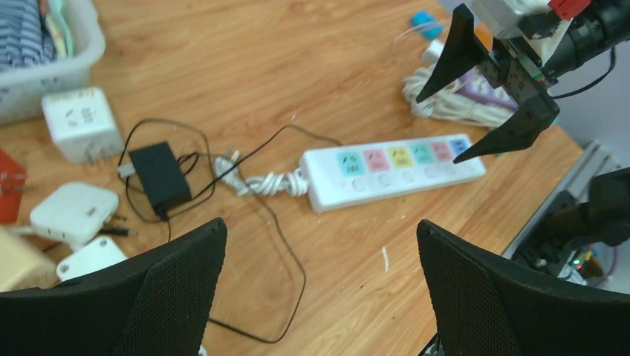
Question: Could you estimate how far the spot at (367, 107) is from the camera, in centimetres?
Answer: 53.8 cm

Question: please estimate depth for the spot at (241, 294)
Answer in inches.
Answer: 14.0 in

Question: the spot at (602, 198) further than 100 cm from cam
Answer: no

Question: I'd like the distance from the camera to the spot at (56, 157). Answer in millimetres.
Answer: 357 mm

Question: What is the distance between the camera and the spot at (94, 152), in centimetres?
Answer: 35.3 cm

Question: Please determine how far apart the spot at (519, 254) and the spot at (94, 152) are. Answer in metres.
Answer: 0.602 m

